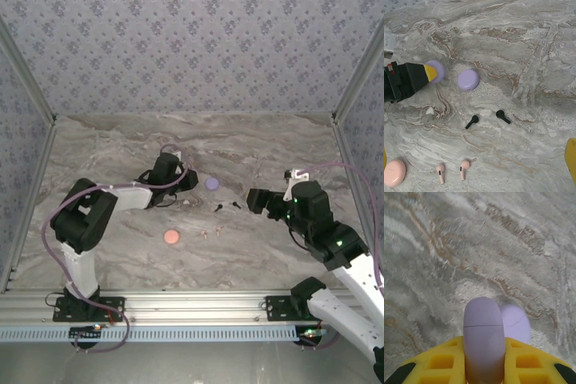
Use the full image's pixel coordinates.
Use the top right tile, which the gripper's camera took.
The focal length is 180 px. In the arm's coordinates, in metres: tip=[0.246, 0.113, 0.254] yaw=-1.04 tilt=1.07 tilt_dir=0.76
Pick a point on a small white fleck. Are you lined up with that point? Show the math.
Small white fleck: at (430, 111)
Going straight down, the gripper lands at: (533, 179)
Offset right in the image: about -0.204 m
Offset up in the image: about 0.142 m
Image right, in the arm's axes = (cos(yaw), sin(yaw)) = (cos(-1.04), sin(-1.04)) = (0.506, -0.862)
Image up, in the arm's axes = (-sin(yaw), cos(yaw)) = (0.862, 0.506)
Move = offset right * image right + offset up * image up = -0.204 * (0.506, -0.862) + 0.142 * (0.862, 0.506) = (0.019, 0.248) m
Goal = tip + move = (0.246, 0.113) + (0.019, 0.248) = (0.265, 0.361) m
Distance to move = sqrt(0.019^2 + 0.248^2) = 0.249 m
Lined up (within 0.02 m)? 0.249 >= 0.02, so no
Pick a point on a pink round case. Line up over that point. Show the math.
Pink round case: at (394, 173)
Going straight down, the gripper lands at: (533, 179)
Offset right in the image: about -0.260 m
Offset up in the image: about 0.015 m
Image right, in the arm's axes = (cos(yaw), sin(yaw)) = (cos(-1.04), sin(-1.04)) = (0.506, -0.862)
Image up, in the arm's axes = (-sin(yaw), cos(yaw)) = (0.862, 0.506)
Move = offset right * image right + offset up * image up = -0.260 * (0.506, -0.862) + 0.015 * (0.862, 0.506) = (-0.119, 0.232) m
Goal = tip + move = (0.246, 0.113) + (-0.119, 0.232) = (0.127, 0.345) m
Distance to move = sqrt((-0.119)^2 + 0.232^2) = 0.261 m
Lined up before the move (within 0.02 m)? 0.261 >= 0.02, so no
